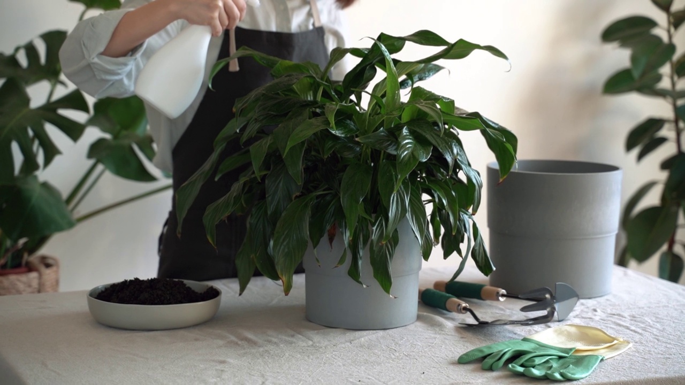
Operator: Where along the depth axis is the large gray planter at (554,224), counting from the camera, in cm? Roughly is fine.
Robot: 197 cm
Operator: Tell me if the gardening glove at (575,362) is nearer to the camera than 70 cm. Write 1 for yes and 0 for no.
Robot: 0
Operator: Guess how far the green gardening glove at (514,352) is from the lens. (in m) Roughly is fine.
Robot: 1.63 m
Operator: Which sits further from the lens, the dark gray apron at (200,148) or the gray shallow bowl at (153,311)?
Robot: the dark gray apron
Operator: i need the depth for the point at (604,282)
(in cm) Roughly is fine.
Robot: 203 cm
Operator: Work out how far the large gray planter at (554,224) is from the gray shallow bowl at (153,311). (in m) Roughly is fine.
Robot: 0.77 m
